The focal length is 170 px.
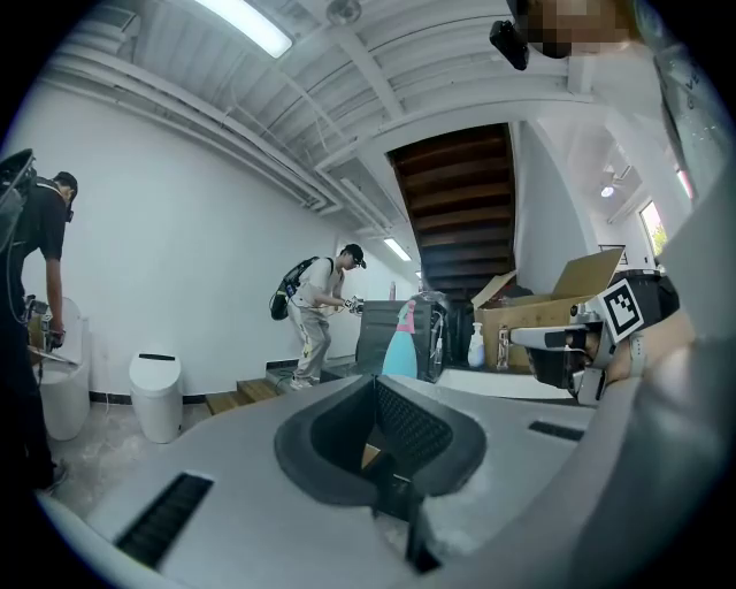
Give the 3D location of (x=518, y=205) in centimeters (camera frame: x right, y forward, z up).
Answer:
(186.5, 166.6, 110.7)

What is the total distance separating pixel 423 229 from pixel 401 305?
1.483 meters

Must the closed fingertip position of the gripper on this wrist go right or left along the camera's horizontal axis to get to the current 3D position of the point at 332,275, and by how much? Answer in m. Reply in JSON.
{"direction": "left", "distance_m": 0.364}

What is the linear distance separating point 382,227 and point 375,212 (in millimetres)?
456

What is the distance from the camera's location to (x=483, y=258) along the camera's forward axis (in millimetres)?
2060

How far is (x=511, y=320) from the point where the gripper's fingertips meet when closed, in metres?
0.750

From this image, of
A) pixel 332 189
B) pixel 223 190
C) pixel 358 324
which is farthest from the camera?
pixel 358 324

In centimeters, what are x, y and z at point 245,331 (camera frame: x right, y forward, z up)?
(-132.5, 158.7, -41.7)

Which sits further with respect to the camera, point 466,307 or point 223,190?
point 466,307

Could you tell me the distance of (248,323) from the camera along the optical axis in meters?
1.627

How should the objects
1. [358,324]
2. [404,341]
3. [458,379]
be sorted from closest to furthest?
[404,341] → [458,379] → [358,324]

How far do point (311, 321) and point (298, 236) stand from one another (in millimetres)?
1339

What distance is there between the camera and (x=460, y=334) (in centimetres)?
224.8

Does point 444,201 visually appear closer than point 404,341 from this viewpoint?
No

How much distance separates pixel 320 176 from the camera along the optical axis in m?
1.952

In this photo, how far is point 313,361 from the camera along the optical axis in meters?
1.420

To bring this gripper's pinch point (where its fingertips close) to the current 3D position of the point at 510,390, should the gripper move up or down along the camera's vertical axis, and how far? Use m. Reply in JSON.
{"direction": "down", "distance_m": 0.305}

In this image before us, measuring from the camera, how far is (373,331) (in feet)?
3.890

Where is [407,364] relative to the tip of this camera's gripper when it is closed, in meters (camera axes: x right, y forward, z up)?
(0.076, 0.262, -0.109)

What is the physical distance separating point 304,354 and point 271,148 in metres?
2.027

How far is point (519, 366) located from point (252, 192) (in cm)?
266.2

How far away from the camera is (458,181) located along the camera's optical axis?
1.588m

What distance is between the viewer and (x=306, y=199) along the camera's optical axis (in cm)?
215.2

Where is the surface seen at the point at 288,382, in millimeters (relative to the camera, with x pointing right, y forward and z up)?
(-813, 1506, -887)

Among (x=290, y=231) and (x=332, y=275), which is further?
(x=290, y=231)

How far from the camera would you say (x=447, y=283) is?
2.638 meters

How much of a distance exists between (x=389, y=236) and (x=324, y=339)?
7.754ft
